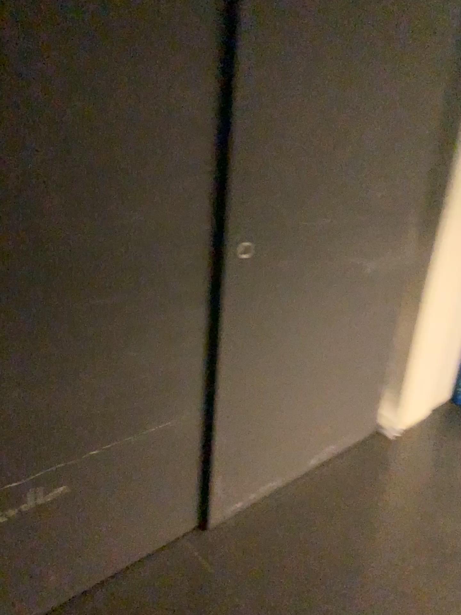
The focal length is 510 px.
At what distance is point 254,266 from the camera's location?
1631 millimetres

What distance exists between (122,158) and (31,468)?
2.74ft

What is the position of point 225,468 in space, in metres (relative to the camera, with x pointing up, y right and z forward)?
(-0.62, -0.01, 1.88)

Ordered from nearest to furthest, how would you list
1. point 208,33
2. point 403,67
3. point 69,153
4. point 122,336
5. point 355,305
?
point 69,153, point 208,33, point 122,336, point 403,67, point 355,305

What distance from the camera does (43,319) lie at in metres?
1.23

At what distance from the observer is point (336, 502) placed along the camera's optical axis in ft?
6.70

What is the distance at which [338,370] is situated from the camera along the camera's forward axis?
2193 millimetres

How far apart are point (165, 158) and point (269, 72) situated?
1.26ft

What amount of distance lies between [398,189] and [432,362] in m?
1.01

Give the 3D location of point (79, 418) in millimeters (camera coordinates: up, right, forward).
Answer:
(-322, -413, 1406)

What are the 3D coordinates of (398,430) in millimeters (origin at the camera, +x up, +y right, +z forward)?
(-643, 841, 2547)

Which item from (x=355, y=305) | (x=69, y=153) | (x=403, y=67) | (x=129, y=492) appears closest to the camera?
(x=69, y=153)

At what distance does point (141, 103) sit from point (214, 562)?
4.79ft

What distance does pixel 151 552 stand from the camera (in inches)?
69.3

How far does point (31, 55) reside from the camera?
40.4 inches

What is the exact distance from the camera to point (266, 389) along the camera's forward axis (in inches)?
74.1

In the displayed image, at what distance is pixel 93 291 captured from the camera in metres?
1.31

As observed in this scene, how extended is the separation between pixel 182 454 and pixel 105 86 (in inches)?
46.4

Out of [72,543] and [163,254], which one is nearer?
[163,254]

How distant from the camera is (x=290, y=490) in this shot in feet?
6.87

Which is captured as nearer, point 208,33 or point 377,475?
point 208,33

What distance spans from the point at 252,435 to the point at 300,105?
3.81 ft

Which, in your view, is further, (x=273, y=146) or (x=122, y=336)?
(x=273, y=146)
